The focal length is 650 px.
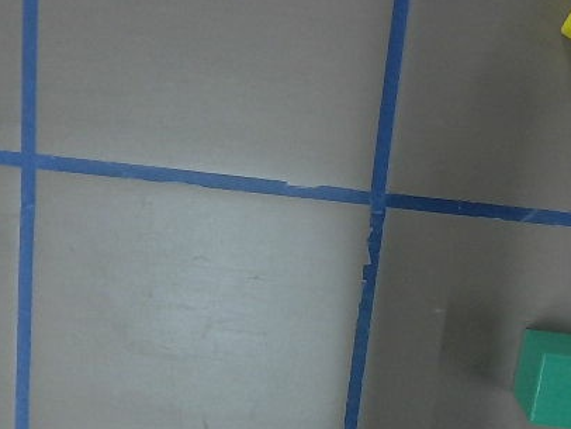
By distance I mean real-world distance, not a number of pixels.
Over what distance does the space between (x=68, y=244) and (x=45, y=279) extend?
0.031m

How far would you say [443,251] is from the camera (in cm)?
43.9

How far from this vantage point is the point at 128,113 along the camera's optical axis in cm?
44.6

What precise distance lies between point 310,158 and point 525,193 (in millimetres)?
146

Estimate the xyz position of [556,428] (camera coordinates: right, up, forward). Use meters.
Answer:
(0.195, -0.155, 0.452)

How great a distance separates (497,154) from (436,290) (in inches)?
3.99

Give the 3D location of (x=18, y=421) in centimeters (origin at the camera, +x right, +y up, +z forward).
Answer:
(-19.6, -15.2, 49.1)

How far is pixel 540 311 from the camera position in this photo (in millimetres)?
439

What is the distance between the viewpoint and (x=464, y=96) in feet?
1.385

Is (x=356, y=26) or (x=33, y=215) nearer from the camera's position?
(x=356, y=26)

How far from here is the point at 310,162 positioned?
439 mm

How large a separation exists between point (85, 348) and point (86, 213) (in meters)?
0.098

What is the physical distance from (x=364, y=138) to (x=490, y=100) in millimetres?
85

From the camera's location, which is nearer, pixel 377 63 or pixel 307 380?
pixel 377 63

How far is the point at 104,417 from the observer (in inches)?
19.06

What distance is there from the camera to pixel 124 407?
48.1 cm

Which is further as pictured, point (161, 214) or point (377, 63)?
point (161, 214)

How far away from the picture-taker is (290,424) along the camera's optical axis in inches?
18.54

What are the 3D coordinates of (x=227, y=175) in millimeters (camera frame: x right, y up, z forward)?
(-39, 26, 446)

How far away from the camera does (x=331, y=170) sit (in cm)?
43.9

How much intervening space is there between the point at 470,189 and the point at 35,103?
0.968 feet
